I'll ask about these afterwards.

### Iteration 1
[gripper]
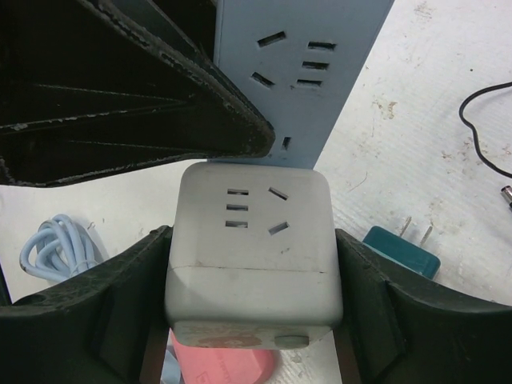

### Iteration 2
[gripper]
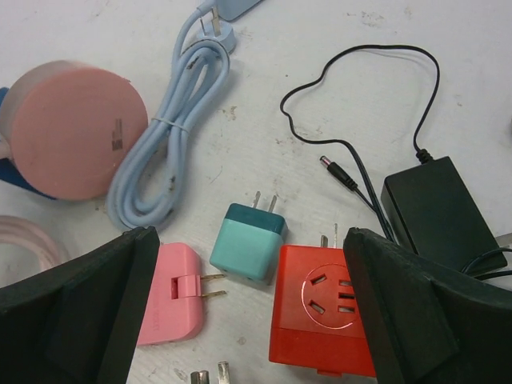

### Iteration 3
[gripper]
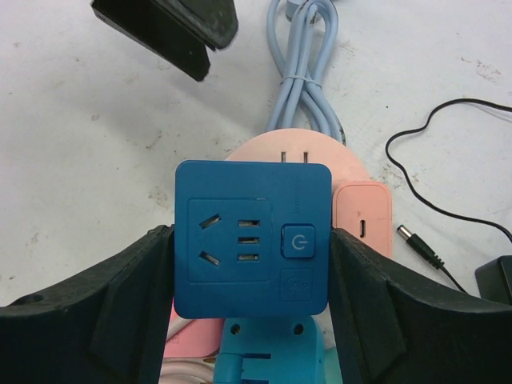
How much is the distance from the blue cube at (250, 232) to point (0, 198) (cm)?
24.0

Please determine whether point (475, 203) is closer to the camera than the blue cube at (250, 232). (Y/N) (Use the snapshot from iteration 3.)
N

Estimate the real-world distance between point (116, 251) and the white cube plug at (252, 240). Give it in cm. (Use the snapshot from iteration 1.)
23.5

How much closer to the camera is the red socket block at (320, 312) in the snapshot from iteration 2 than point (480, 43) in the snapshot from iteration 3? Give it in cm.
14.2

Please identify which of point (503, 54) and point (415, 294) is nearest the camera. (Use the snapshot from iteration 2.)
point (415, 294)

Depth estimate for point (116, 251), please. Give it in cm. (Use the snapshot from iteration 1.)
30.9

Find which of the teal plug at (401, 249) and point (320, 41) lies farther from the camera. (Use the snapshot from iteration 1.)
teal plug at (401, 249)

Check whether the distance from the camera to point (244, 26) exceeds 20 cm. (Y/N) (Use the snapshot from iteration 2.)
Y

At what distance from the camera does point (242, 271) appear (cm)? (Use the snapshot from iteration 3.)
12.3

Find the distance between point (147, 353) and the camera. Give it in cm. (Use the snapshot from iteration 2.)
23.5

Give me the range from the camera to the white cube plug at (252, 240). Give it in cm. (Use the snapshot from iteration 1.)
11.3

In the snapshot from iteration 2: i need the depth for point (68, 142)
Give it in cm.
24.5

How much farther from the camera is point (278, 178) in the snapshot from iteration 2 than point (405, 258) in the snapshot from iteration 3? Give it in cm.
4.3

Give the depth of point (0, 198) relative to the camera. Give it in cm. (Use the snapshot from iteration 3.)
26.4

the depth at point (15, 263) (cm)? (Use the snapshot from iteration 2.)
28.6

